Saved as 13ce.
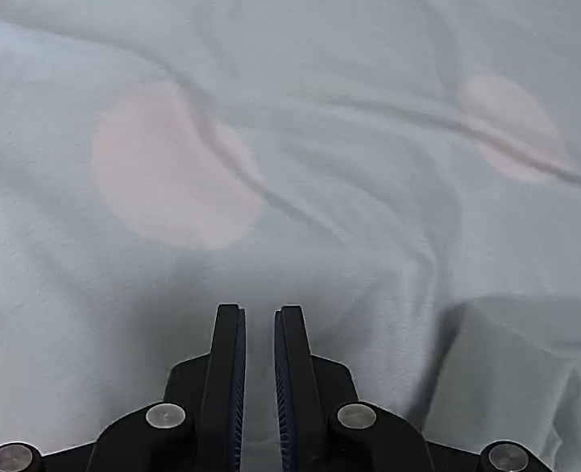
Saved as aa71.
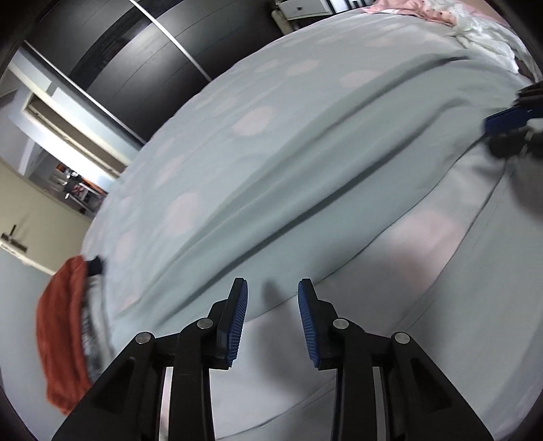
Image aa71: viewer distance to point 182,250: 24.0 centimeters
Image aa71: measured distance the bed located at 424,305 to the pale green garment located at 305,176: 15.4 centimeters
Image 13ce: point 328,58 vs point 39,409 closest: Point 39,409
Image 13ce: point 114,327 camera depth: 15.7 centimeters
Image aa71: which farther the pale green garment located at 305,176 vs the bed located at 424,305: The pale green garment
